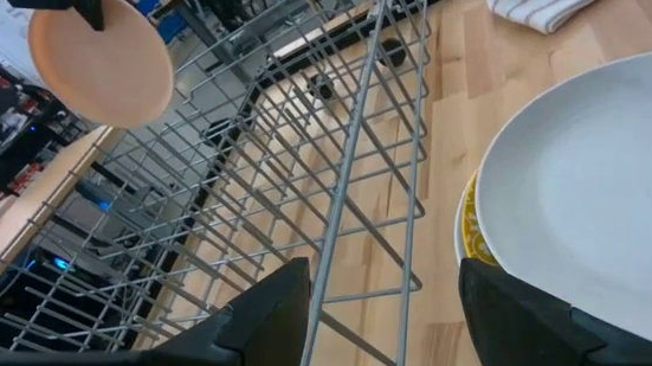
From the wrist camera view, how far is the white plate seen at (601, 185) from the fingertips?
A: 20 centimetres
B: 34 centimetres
A: 20 centimetres
